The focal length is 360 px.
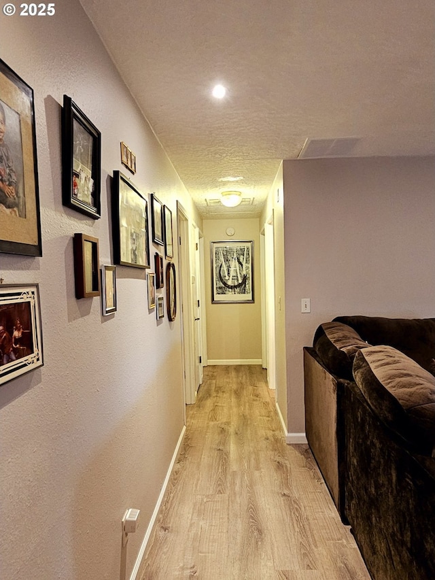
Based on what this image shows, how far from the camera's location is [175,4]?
1239 millimetres

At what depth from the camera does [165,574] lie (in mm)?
1729

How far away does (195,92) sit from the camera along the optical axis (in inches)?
71.9

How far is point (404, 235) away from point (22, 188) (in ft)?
9.72

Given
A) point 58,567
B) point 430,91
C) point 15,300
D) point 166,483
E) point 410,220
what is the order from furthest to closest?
point 410,220 > point 166,483 > point 430,91 > point 58,567 > point 15,300

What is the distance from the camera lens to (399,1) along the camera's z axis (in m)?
1.27

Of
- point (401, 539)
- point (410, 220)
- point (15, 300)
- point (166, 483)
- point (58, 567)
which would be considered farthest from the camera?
point (410, 220)

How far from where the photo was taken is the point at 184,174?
3262 mm

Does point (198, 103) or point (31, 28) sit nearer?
point (31, 28)

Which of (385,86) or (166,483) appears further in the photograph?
(166,483)

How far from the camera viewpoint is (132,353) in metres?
1.74

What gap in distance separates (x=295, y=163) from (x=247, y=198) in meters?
1.36

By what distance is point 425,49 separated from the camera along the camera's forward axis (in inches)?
61.1

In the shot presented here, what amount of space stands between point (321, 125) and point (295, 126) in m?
0.16

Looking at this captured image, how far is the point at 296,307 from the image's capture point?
120 inches

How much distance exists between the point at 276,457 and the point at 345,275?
5.13 ft

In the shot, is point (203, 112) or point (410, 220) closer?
point (203, 112)

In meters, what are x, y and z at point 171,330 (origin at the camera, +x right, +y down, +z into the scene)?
(-0.35, 0.31, 2.81)

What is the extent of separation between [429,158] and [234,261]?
319cm

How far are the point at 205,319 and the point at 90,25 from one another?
15.3 feet

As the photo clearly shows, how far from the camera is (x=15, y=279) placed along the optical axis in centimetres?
82

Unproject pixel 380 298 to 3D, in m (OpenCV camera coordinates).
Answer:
(1.36, 0.07, 3.03)

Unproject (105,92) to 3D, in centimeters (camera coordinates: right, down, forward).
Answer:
(-45, -79, 146)
